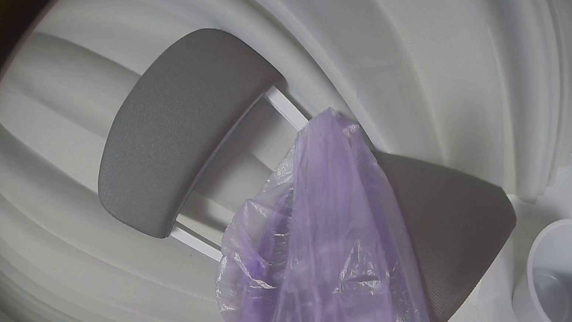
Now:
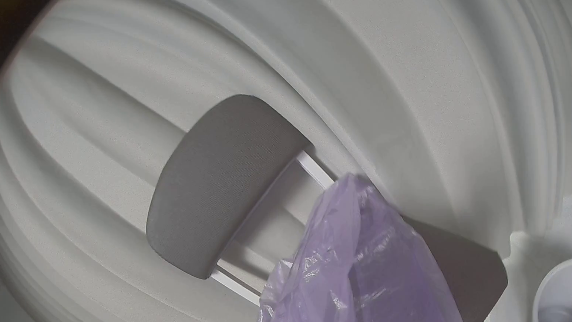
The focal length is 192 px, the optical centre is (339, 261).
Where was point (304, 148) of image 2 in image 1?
[275, 82]
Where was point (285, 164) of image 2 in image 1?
[251, 100]
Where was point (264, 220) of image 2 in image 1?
[229, 168]
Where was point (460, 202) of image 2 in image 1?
[450, 152]
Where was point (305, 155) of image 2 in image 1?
[276, 92]
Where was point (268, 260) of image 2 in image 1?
[233, 212]
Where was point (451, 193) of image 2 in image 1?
[440, 141]
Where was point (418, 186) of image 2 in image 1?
[406, 125]
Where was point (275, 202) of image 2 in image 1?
[242, 146]
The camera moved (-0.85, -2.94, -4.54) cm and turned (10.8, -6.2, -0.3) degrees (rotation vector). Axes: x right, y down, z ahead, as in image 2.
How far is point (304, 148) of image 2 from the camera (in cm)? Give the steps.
Same point in image 1: (275, 82)
Lens distortion: too large to triangulate
Estimated depth ≈ 36.9 cm
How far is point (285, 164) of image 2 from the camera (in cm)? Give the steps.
Same point in image 1: (251, 100)
Lens distortion: too large to triangulate
Estimated depth ≈ 35.9 cm
